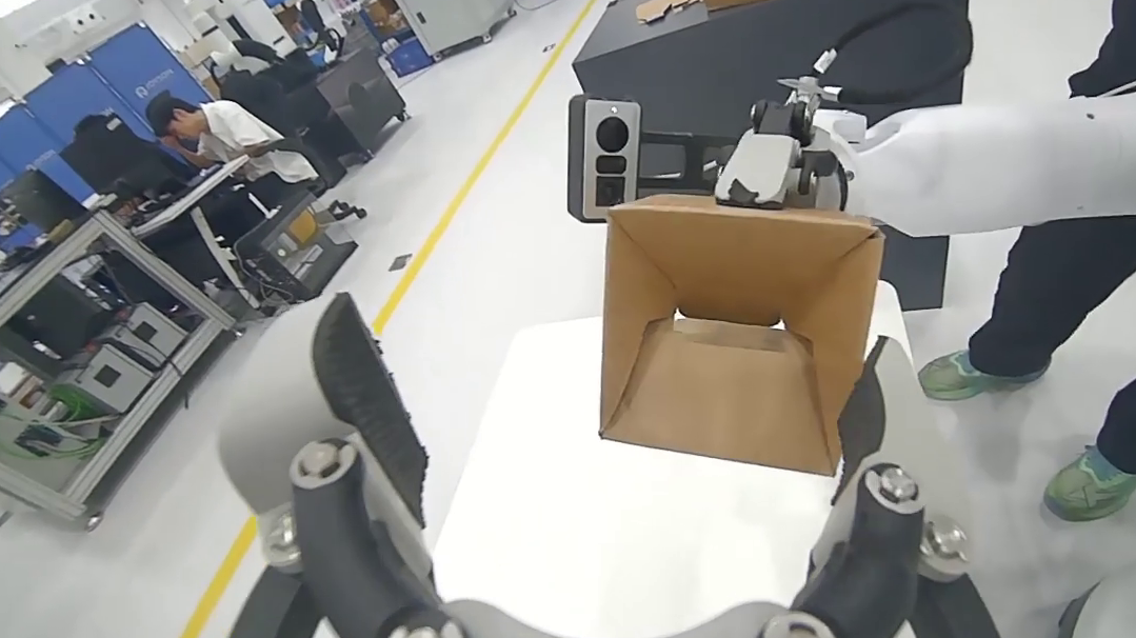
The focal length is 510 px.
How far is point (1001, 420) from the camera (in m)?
1.128
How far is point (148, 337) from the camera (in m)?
2.408
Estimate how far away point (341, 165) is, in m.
3.938
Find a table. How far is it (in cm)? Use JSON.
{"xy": [511, 431], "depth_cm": 73.7}
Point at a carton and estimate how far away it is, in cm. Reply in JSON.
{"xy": [734, 346], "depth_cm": 17.8}
